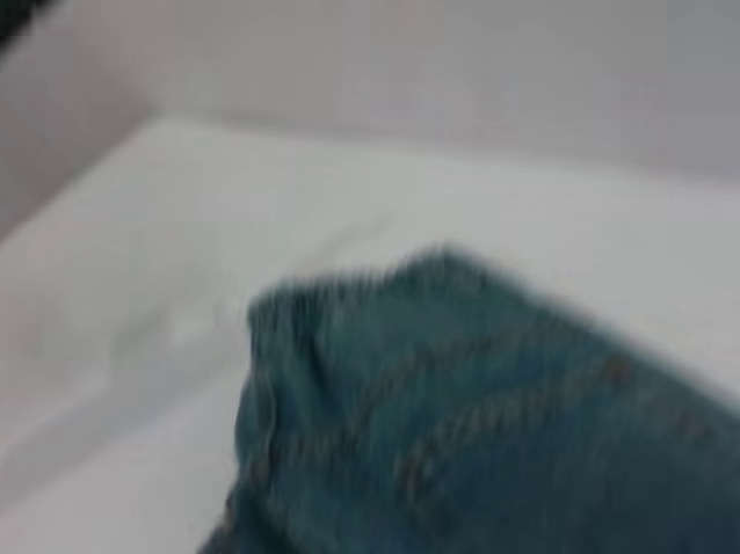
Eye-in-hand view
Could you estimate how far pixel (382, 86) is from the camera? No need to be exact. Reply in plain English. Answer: From the lens, pixel (382, 86) is about 55cm away.
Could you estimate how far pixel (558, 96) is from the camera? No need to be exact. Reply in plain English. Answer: From the lens, pixel (558, 96) is about 45cm away.
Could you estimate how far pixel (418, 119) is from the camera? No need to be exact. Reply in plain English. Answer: From the lens, pixel (418, 119) is about 55cm away.
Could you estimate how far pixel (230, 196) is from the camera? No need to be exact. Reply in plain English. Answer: From the lens, pixel (230, 196) is about 61cm away.
